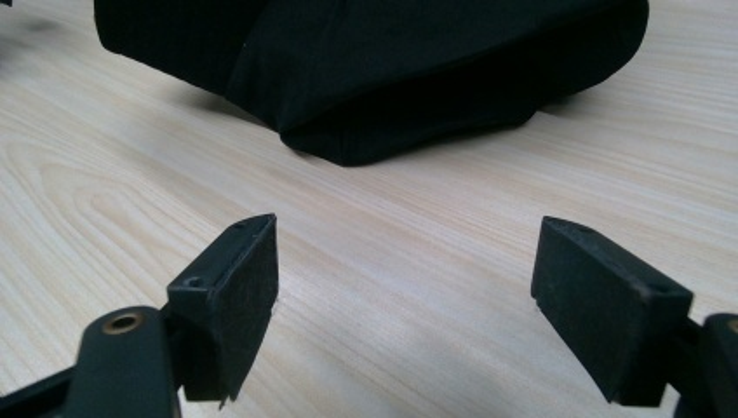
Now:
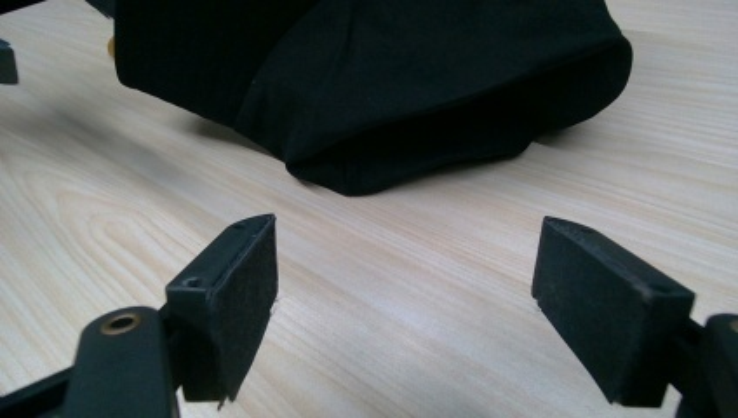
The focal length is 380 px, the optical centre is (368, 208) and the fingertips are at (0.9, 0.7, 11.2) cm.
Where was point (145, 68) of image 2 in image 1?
[129, 31]
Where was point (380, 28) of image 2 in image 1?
out of view
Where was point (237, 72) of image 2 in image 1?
[227, 35]
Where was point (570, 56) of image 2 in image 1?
[582, 13]
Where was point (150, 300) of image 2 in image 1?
[139, 273]
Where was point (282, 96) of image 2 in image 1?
[275, 59]
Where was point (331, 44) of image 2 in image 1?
[326, 3]
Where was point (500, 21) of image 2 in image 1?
out of view
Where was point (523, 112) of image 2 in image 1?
[529, 78]
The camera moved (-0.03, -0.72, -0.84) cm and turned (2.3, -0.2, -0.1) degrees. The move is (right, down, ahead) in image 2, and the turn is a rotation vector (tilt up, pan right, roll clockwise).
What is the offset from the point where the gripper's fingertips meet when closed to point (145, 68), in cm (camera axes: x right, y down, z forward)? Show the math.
In image 1: (129, 31)
Lens distortion: small
Corrected for the turn = (129, 31) rotated by (-2.3, 0.2, 0.1) degrees = (135, 49)
Disparity in y = 49 - 68 = -19 px
Pixels from centre = 49 - 208 = -159 px
Depth = (focal length · move down - pixels from centre · move ahead) / disparity = (380 · (-0.72) - (-159) · (-0.84)) / (-19) = (-273.6 - 133.56) / (-19) = -407.16 / (-19) = 21.4 cm
Right of the camera ≈ -12.7 cm
Down from the camera ≈ -8.0 cm
From the fingertips = (right, down, depth) - fingertips = (-12.7, -8.0, 21.4) - (0.9, 0.7, 11.2) = (-13.6, -8.7, 10.2) cm
Between the fingers? no
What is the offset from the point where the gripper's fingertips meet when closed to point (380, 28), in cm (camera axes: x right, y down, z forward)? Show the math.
In image 1: out of view, so can't triangulate
Estimated depth ≈ 18.5 cm
Right of the camera = (x - centre x) · depth / focal length = (380 - 368) · 18.5 / 380 = 0.6 cm
Down from the camera = (y - centre y) · depth / focal length = (28 - 208) · 18.5 / 380 = -8.8 cm
From the fingertips = (right, down, depth) - fingertips = (0.6, -8.8, 18.5) - (0.9, 0.7, 11.2) = (-0.3, -9.5, 7.3) cm
Between the fingers? no
